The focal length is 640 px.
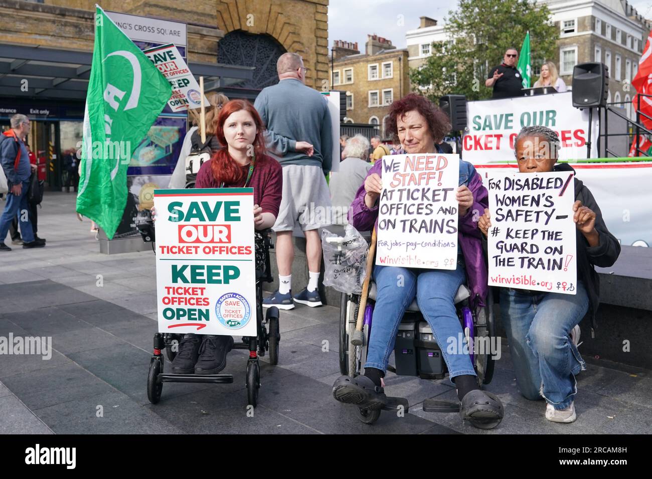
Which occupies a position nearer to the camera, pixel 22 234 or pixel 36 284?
pixel 36 284

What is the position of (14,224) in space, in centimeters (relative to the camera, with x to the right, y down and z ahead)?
(-522, -26, 1068)

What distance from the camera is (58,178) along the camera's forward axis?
86.2 ft

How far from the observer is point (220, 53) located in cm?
2336

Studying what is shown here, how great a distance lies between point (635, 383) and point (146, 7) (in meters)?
19.9

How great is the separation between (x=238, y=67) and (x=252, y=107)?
1719cm

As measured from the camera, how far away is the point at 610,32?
57469 mm

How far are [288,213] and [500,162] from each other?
4017mm

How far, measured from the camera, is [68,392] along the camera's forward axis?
12.3 ft

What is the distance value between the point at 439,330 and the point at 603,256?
0.98m

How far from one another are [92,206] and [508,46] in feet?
124

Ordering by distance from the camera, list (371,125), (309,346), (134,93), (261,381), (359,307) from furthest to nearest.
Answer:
(371,125) → (134,93) → (309,346) → (261,381) → (359,307)

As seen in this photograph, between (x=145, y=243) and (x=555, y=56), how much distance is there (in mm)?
51880

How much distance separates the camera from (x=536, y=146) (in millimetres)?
3469

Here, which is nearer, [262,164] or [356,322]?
[356,322]

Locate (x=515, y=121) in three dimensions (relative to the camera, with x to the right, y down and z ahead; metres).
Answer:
(2.56, -1.60, 8.62)

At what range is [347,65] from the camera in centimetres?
6594

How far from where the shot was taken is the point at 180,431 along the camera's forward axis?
10.5 feet

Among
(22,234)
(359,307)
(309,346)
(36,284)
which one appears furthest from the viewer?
(22,234)

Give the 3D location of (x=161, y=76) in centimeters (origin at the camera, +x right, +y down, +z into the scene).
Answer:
(-148, -147, 573)

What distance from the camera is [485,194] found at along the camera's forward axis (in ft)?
11.8

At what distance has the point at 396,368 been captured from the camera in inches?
132
